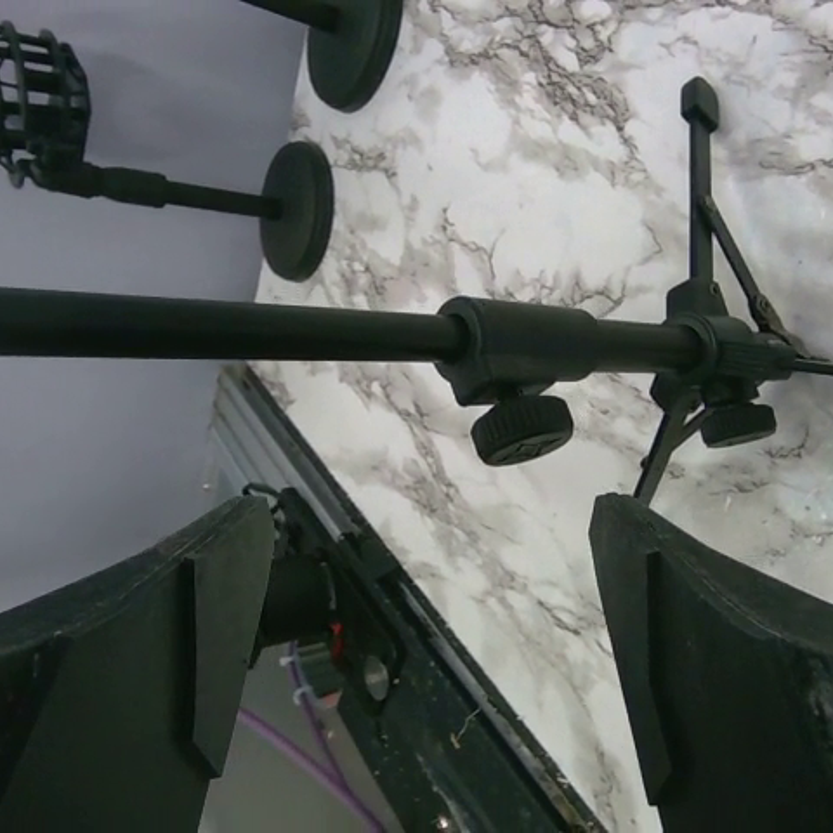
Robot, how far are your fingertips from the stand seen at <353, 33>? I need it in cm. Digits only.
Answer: 41.4
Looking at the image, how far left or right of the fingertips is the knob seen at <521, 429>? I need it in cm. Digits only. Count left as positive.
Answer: -2.0
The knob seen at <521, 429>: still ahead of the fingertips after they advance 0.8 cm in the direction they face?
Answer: yes
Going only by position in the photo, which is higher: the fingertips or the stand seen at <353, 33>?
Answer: the stand seen at <353, 33>
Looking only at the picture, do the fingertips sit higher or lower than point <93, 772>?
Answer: higher
